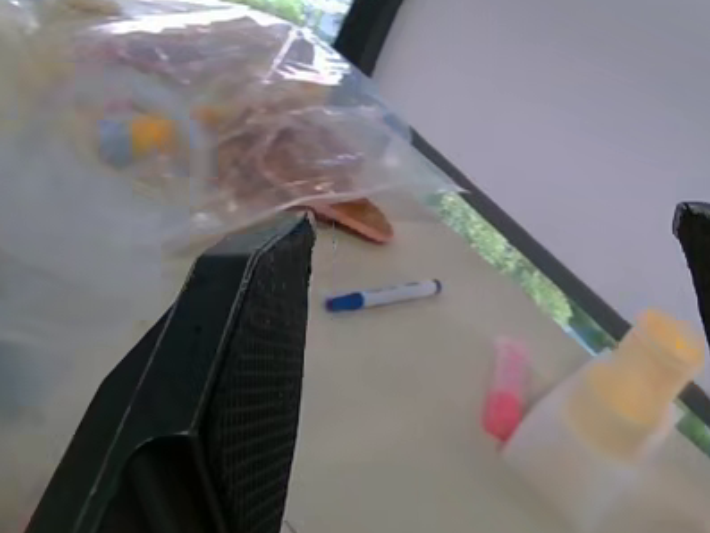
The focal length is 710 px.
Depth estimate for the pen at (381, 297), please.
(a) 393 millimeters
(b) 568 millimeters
b
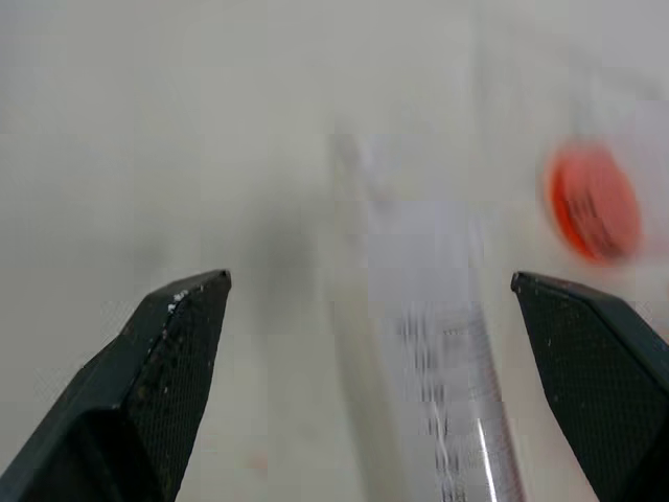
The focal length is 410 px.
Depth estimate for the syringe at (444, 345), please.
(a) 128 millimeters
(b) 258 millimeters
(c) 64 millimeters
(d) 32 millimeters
a
